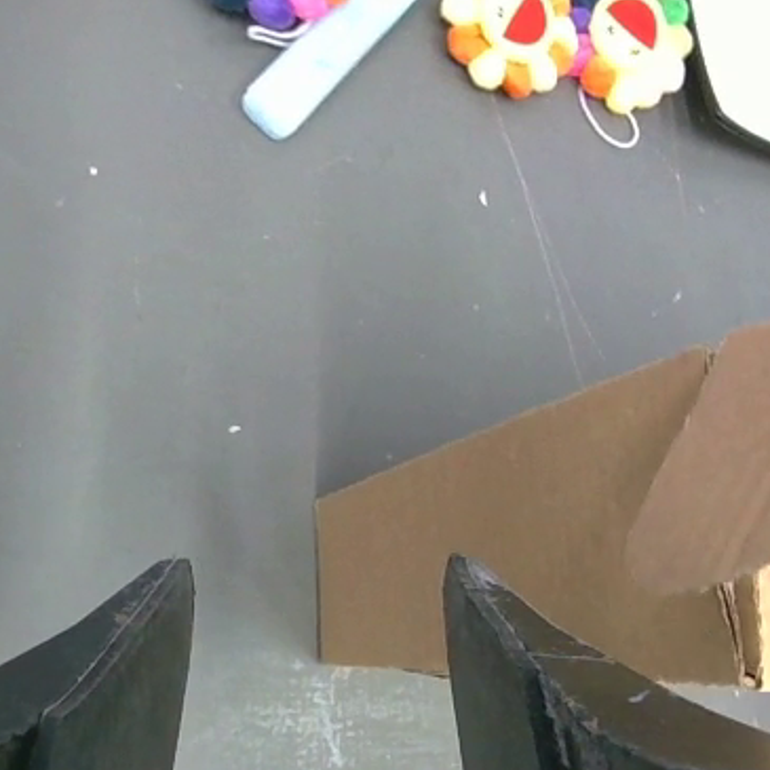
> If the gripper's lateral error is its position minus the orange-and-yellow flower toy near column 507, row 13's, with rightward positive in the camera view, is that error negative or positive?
Negative.
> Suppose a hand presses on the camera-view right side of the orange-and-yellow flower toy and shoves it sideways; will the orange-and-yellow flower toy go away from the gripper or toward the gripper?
Toward the gripper.
